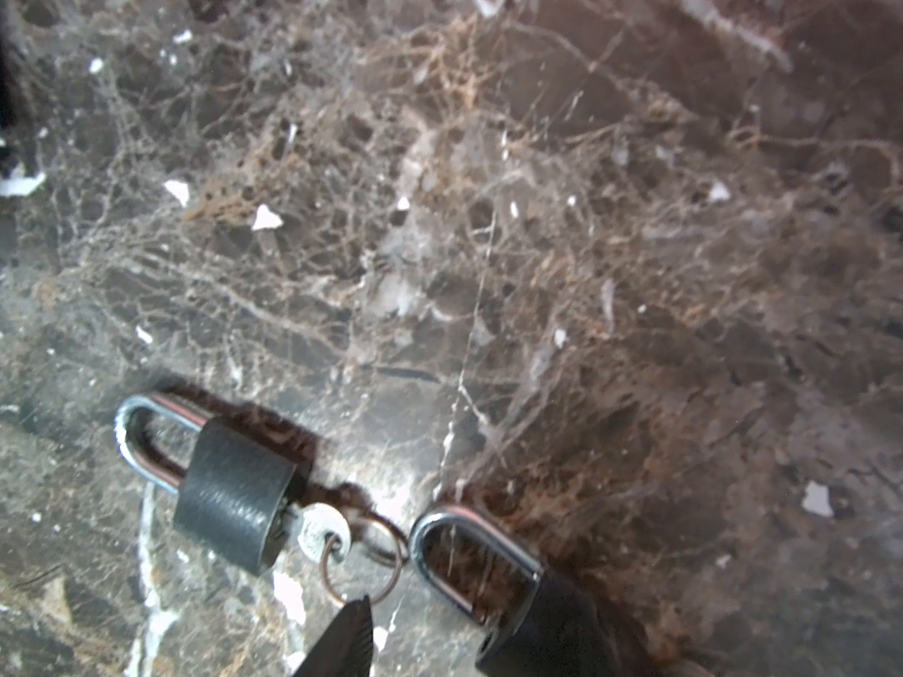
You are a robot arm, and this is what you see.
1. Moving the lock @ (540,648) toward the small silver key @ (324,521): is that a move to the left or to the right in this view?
left
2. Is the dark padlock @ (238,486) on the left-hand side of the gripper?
yep
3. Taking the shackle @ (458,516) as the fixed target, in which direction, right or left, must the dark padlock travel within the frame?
right
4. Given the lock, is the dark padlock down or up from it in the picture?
up
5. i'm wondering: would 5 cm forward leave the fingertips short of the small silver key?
nope
